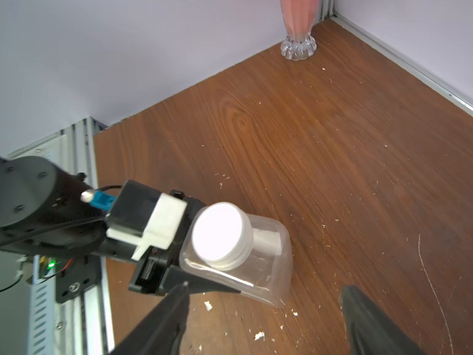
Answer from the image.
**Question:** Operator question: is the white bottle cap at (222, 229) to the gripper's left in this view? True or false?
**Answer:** true

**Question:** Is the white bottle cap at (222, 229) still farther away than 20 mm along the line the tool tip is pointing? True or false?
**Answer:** true

